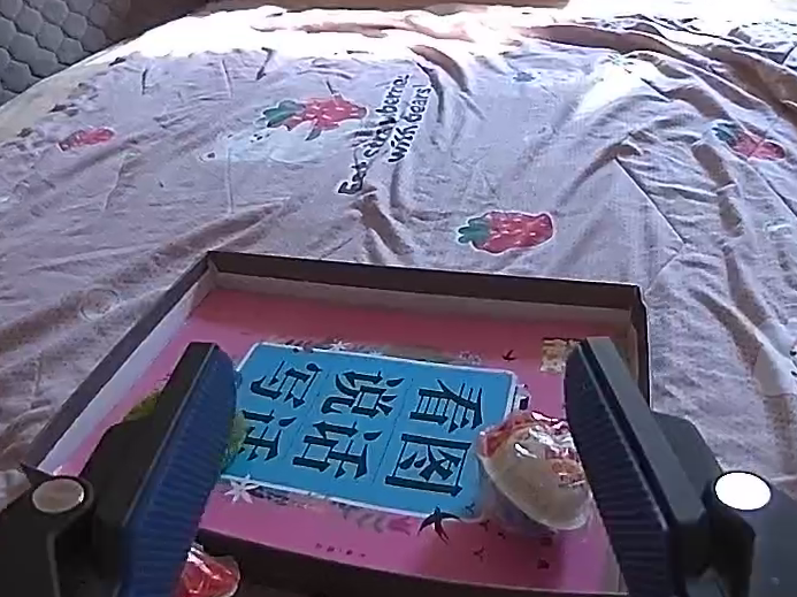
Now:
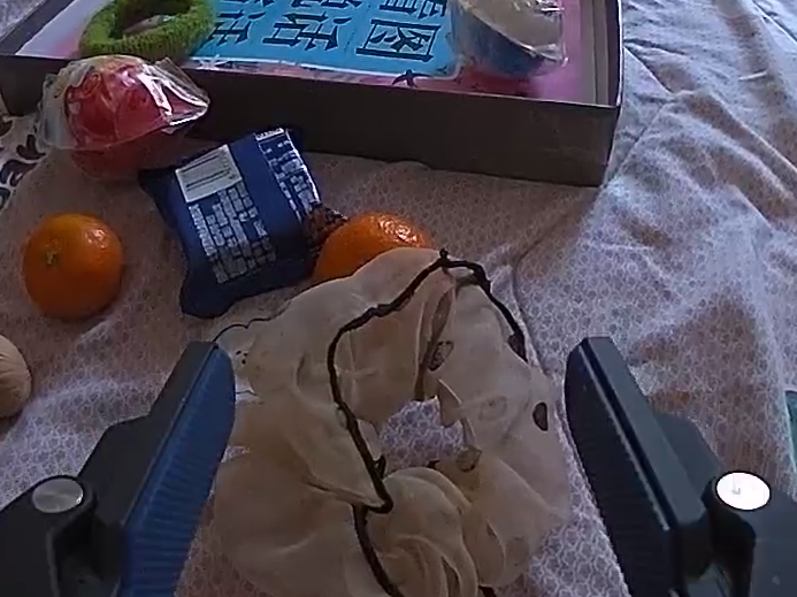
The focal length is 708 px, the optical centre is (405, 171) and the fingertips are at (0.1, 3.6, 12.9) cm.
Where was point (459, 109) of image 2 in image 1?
[480, 595]
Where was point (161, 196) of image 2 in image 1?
out of view
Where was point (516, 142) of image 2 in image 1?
out of view
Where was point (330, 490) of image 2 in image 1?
out of view
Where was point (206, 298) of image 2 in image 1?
out of view
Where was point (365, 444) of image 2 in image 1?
out of view
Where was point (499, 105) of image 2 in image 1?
[520, 593]
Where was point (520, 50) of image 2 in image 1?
[543, 526]
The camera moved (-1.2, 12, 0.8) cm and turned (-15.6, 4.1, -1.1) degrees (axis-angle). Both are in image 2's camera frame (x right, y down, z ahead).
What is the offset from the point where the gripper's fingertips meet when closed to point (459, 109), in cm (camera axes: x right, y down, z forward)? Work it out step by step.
Match in image 1: (480, 595)
Lens distortion: too large to triangulate
Depth: about 27.2 cm
Right of the camera = (x - centre x) * depth / focal length = (459 - 405) * 27.2 / 708 = 2.1 cm
Down from the camera = (y - centre y) * depth / focal length = (109 - 171) * 27.2 / 708 = -2.4 cm
From the fingertips = (right, down, depth) - fingertips = (2.1, -2.4, 27.2) - (0.1, 3.6, 12.9) = (2.0, -6.0, 14.3) cm
Between the fingers? no
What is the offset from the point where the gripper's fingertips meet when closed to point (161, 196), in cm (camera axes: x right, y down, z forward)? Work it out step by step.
Match in image 1: out of view, so can't triangulate
Depth: about 24.9 cm
Right of the camera: about -8.9 cm
Down from the camera: about 0.9 cm
From the fingertips = (right, down, depth) - fingertips = (-8.9, 0.9, 24.9) - (0.1, 3.6, 12.9) = (-9.0, -2.7, 12.0) cm
Between the fingers? no
